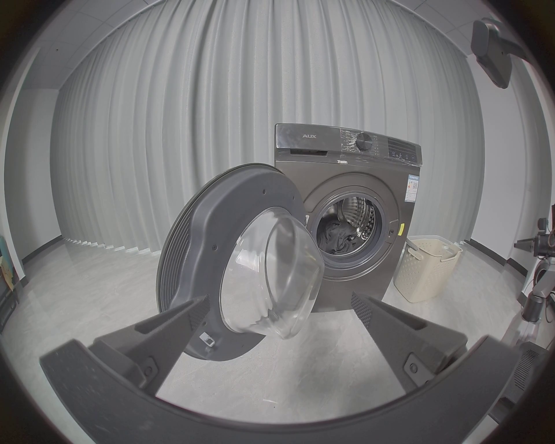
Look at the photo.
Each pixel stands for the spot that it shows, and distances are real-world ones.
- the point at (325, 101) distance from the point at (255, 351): 143.3 centimetres
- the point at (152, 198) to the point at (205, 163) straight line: 55.2 centimetres
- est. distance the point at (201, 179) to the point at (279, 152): 77.4 centimetres
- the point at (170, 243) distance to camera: 15.9 centimetres
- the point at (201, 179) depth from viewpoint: 100.0 centimetres
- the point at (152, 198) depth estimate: 99.3 centimetres
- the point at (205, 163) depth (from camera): 94.9 centimetres
